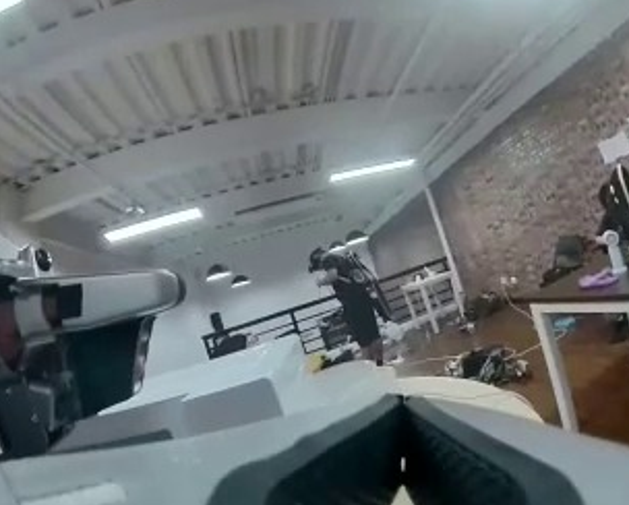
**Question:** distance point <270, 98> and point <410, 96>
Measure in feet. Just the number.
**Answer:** 5

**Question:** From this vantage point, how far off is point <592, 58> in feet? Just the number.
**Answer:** 6

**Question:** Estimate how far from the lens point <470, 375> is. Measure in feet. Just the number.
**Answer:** 7

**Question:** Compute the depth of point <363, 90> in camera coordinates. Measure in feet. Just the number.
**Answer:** 10

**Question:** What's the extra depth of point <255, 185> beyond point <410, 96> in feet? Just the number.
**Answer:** 5

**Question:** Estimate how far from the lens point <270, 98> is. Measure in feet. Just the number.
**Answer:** 9

